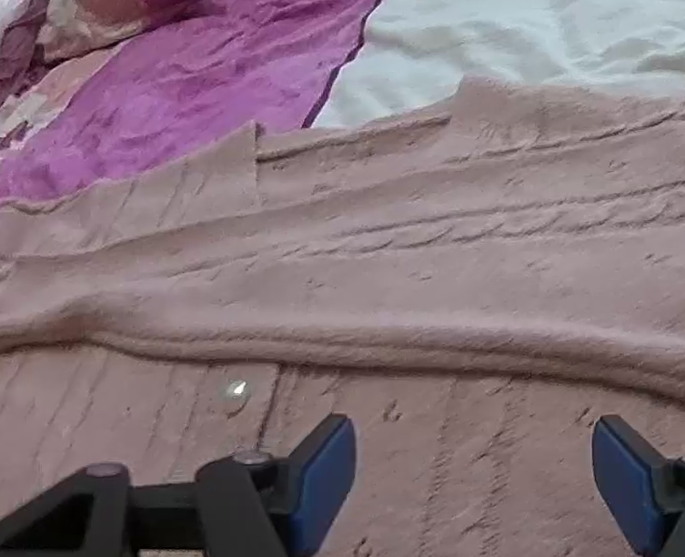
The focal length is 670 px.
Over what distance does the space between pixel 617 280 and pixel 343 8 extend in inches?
18.14

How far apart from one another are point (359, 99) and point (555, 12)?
0.506ft

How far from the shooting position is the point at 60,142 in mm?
661

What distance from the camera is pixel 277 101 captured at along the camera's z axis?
1.649ft

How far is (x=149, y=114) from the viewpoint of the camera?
1.879 ft

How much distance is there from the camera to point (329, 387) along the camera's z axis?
0.26m

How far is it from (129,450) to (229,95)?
13.63 inches

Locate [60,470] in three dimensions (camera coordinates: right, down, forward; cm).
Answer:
(-13.4, 8.7, 28.7)

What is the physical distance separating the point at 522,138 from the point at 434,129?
0.198ft

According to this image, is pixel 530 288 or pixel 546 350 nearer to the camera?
pixel 546 350

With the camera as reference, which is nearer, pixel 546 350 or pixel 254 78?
pixel 546 350

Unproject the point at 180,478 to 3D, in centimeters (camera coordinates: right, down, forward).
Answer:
(-6.7, 7.9, 25.7)

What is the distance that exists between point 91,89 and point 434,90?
0.51 metres

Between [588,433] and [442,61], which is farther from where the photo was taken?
[442,61]

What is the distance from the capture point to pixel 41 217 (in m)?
0.47

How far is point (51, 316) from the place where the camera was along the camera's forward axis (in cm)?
35.8

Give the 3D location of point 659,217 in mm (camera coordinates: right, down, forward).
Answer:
(127, -25, 251)

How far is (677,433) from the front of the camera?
0.612 feet

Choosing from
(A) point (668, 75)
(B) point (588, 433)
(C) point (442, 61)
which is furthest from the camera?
(C) point (442, 61)

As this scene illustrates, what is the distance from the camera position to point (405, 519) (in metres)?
0.21

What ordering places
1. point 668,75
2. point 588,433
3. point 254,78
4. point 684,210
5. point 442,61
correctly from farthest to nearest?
point 254,78 > point 442,61 > point 668,75 > point 684,210 > point 588,433

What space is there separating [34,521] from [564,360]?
178mm

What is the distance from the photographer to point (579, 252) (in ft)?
0.83
